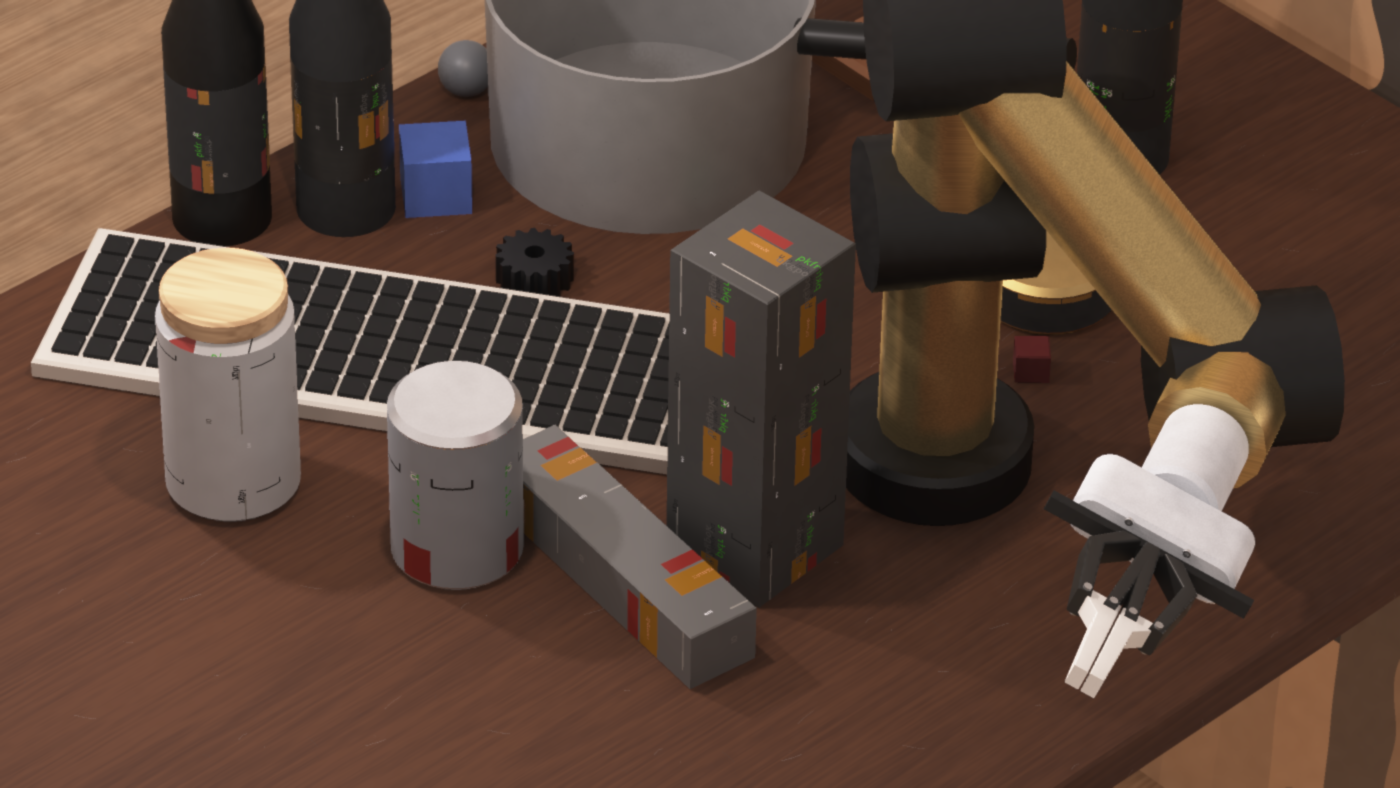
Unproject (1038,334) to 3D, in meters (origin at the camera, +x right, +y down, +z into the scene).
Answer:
(0.199, -0.035, 3.213)

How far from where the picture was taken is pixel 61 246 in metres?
4.439

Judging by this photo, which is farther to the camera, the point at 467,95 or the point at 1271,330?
the point at 467,95

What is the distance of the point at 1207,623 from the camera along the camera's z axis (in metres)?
3.019

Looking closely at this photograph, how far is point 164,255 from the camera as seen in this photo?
10.601ft

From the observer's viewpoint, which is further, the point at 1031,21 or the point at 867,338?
the point at 867,338

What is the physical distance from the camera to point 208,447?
9.947 ft

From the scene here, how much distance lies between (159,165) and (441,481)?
159.6 centimetres

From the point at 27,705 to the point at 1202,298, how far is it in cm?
67.0

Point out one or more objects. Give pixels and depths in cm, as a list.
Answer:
- box (632, 562): 299.3 cm
- block (435, 169): 327.0 cm

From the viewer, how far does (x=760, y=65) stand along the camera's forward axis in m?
3.230

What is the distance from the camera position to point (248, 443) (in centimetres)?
303.2

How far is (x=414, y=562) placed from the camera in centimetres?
302.3

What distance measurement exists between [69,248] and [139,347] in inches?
50.78

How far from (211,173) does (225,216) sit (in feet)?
0.108

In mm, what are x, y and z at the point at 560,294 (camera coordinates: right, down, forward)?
(-82, -59, 3232)

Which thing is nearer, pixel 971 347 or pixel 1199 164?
pixel 971 347

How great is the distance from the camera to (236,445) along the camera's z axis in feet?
9.942
